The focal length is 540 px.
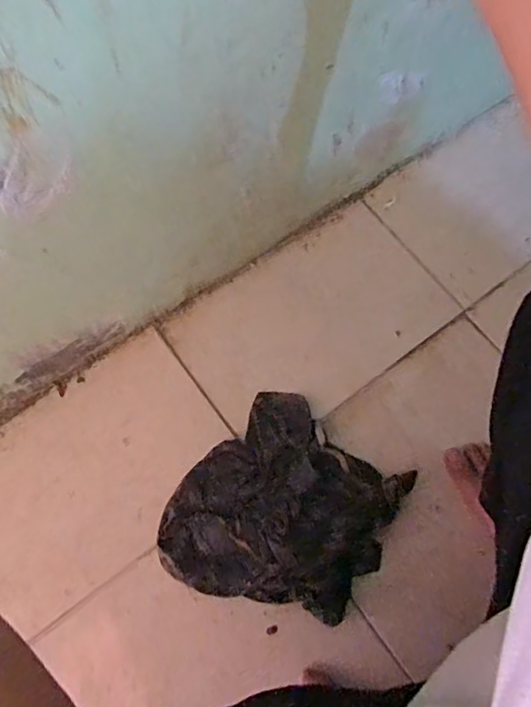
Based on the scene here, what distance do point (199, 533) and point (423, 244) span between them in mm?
568

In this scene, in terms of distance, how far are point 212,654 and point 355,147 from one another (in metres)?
0.728

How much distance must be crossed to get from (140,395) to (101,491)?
0.491 feet

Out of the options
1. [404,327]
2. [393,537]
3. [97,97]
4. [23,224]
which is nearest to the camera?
[97,97]

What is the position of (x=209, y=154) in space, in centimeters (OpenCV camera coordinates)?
(-6.1, -21.8, 59.6)

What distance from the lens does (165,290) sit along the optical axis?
78.5cm

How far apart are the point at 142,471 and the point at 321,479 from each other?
26.3 centimetres

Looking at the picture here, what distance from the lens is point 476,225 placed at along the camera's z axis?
901 mm

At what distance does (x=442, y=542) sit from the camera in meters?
0.755

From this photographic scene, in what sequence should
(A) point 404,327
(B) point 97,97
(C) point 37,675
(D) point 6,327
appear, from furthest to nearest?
(A) point 404,327 → (D) point 6,327 → (B) point 97,97 → (C) point 37,675

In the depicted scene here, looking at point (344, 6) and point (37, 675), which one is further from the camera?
point (344, 6)

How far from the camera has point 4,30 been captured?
367 millimetres

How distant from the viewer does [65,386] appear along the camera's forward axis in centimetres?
81.6

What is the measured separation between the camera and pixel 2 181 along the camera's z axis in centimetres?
45.8

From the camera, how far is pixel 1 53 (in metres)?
0.377

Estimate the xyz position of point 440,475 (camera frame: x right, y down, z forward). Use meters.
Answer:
(0.250, 0.173, 0.775)

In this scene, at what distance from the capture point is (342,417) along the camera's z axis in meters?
0.796

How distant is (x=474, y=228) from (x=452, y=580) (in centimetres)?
54.7

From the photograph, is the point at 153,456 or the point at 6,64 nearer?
the point at 6,64

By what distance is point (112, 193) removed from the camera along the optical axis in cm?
54.5

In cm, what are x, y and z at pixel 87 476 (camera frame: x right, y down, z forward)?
(-25.8, 17.9, 79.1)

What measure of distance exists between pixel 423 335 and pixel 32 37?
644mm

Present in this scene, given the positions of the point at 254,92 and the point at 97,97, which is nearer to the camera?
the point at 97,97
